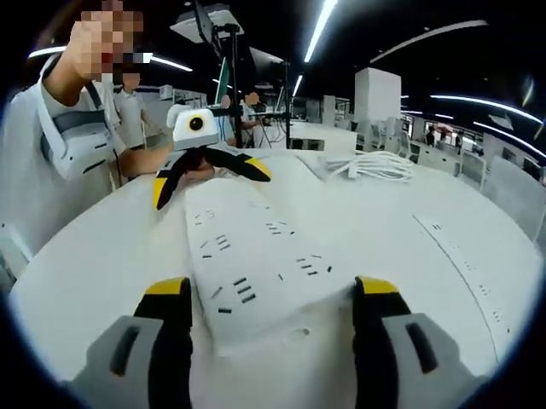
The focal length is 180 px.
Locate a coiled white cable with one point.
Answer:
(375, 164)

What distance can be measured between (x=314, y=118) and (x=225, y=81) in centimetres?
529.7

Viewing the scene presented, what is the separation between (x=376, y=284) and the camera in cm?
8.8

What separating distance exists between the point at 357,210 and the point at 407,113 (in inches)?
242.08

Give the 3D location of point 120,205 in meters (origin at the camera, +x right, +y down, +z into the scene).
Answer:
(-0.281, 0.007, 0.244)

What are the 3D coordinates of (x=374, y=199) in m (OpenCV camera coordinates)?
(0.167, -0.003, 0.264)

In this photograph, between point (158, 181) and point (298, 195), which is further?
point (298, 195)

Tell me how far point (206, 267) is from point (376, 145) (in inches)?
172.94

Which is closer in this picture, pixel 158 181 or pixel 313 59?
pixel 158 181

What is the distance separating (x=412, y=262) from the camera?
5.26 inches

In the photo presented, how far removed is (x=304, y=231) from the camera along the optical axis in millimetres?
193

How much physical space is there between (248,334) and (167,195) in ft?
0.669

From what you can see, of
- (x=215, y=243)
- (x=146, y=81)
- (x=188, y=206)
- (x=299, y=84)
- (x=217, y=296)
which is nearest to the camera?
(x=217, y=296)

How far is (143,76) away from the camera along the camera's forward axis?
2939mm

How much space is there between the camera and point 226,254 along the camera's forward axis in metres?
0.121

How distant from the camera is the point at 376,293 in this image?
0.258ft

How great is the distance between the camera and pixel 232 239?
134 millimetres

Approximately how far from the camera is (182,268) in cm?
13.9
